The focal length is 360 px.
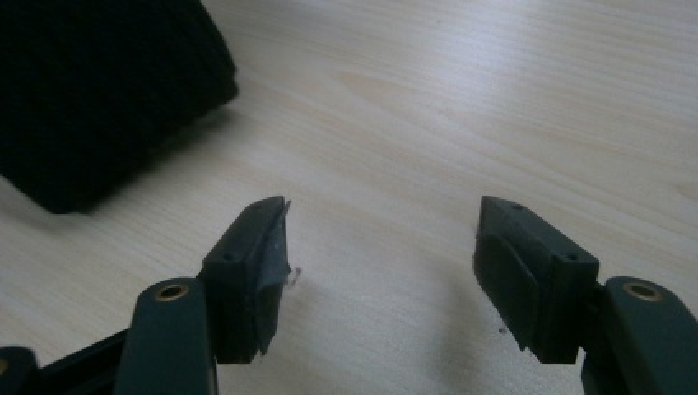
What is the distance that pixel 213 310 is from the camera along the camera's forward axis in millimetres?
67

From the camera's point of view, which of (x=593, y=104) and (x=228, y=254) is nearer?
(x=228, y=254)

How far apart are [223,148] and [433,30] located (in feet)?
0.427

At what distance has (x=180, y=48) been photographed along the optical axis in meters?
0.139

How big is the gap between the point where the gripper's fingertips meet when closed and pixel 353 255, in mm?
22

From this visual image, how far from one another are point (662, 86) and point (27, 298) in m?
0.274

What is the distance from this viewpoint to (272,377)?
10.8cm

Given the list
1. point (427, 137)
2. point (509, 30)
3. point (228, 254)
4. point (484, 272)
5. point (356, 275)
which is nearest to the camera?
point (228, 254)

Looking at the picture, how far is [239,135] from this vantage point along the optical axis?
0.159 meters

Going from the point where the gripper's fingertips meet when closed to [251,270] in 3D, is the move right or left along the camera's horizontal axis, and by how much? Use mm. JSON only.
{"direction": "left", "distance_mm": 27}

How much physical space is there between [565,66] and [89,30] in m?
0.204

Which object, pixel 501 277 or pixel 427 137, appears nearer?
pixel 501 277

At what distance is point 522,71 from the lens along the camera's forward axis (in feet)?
0.574

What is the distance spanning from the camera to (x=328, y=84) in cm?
17.4

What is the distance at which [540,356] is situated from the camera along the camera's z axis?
0.070m

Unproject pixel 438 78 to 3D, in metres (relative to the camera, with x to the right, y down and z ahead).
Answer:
(0.044, -0.058, 0.175)

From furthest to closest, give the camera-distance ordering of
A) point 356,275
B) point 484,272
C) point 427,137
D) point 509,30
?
point 509,30
point 427,137
point 356,275
point 484,272

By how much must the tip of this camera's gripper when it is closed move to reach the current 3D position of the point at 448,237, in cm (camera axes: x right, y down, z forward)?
(2.8, 0.8, 1.9)

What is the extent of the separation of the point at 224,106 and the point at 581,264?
155 mm

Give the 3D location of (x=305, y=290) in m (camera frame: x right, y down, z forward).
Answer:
(-0.015, 0.032, 0.122)

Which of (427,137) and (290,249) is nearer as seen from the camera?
(290,249)

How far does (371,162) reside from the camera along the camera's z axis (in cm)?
14.8

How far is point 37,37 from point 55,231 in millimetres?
69

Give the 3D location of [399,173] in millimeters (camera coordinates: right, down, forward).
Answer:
(21, -10, 145)

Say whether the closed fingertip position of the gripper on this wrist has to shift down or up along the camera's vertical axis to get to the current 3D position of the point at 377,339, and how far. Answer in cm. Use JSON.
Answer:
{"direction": "down", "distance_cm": 3.9}

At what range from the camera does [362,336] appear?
0.373 ft

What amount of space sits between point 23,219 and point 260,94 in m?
0.109
